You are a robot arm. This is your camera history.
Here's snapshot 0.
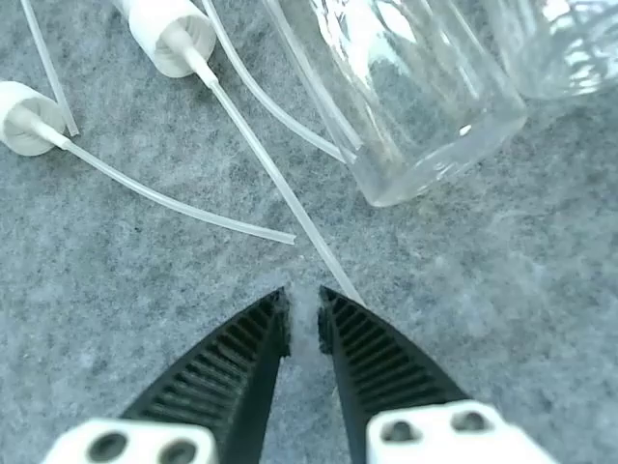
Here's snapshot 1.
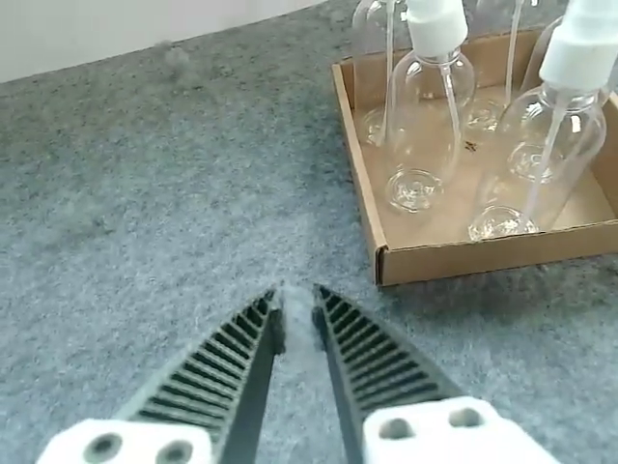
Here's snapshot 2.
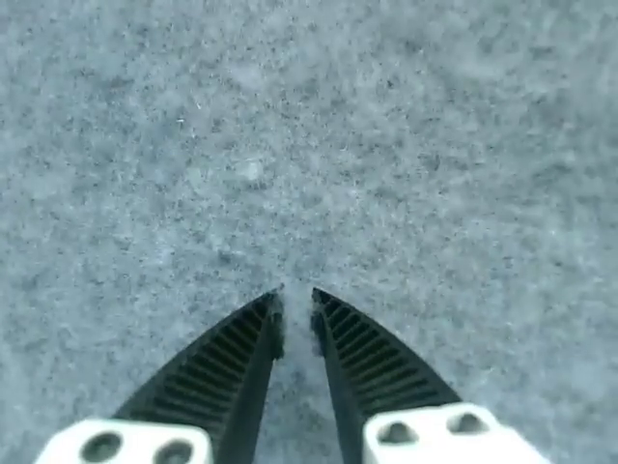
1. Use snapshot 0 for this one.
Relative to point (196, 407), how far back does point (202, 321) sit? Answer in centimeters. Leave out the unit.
6.4
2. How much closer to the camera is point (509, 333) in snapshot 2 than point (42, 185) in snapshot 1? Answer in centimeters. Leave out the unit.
19.2
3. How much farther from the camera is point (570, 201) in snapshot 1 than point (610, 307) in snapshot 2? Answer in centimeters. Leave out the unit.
13.9
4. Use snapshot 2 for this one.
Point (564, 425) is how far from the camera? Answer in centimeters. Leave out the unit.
12.0
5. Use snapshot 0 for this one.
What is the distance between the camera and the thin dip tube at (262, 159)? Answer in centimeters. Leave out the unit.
14.2
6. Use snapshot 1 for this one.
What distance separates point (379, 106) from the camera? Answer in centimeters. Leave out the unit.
30.4
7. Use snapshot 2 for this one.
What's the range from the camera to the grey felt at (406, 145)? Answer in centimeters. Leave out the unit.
13.0
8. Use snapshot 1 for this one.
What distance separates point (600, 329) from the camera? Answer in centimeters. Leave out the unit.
21.8
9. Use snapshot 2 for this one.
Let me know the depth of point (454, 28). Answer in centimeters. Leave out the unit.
12.8
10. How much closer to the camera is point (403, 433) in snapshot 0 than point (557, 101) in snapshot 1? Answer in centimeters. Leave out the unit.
9.4
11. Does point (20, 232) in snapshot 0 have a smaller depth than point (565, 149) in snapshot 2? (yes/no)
No
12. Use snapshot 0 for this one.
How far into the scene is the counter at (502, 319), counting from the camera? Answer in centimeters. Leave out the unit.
12.2
